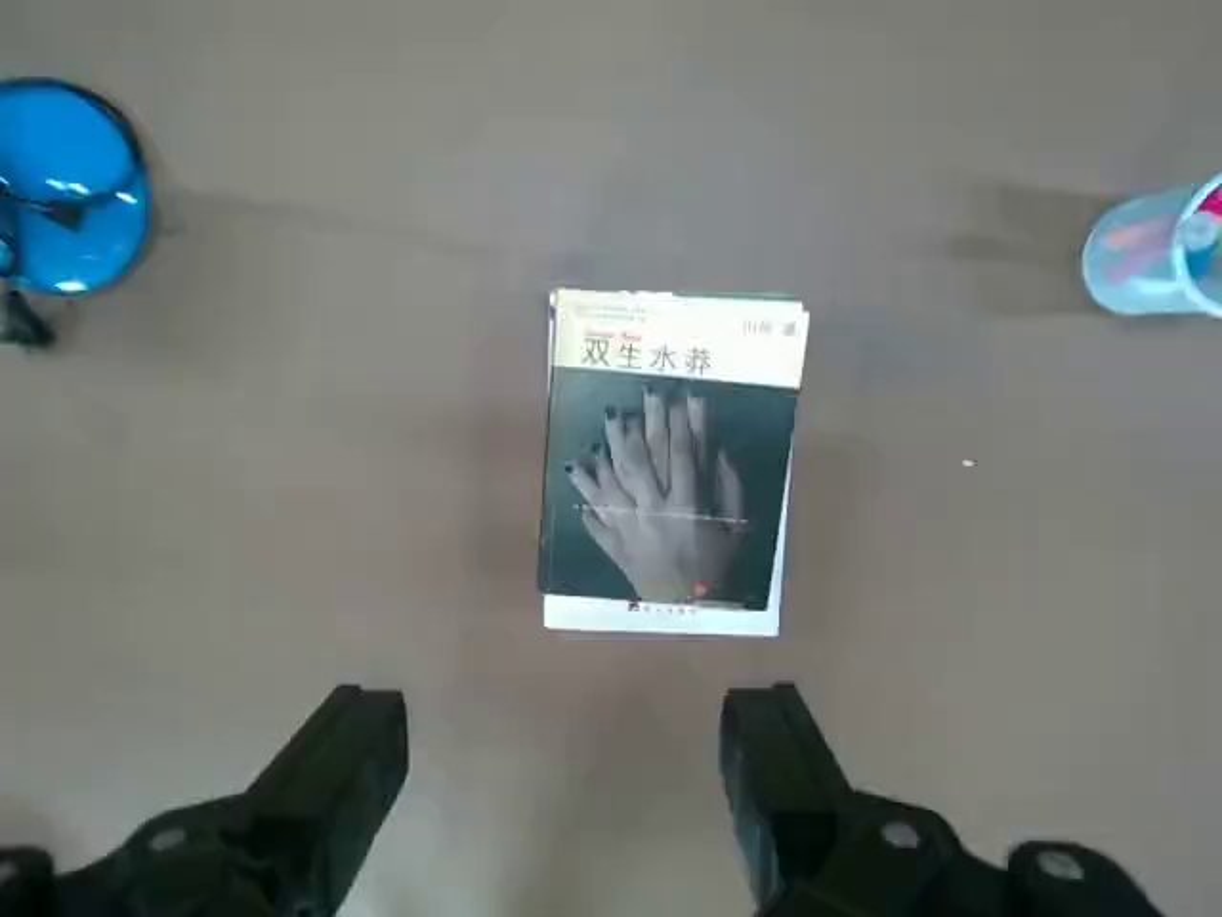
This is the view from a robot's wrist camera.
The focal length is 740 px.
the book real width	16.6 centimetres
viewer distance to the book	48.9 centimetres
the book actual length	23.6 centimetres
